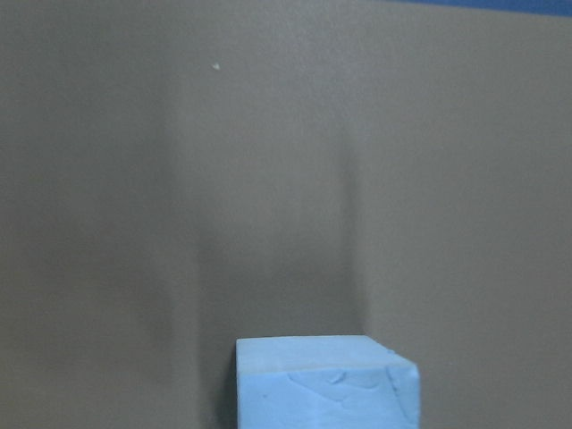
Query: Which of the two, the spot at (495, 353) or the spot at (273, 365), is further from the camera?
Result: the spot at (495, 353)
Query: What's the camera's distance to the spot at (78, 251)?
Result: 18.3cm
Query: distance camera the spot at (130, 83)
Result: 19.0cm
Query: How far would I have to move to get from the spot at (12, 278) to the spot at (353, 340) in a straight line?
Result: 15.1cm
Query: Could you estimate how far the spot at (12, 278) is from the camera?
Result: 17.9cm
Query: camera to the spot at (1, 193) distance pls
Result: 18.1cm
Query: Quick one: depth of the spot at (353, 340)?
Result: 18.4cm
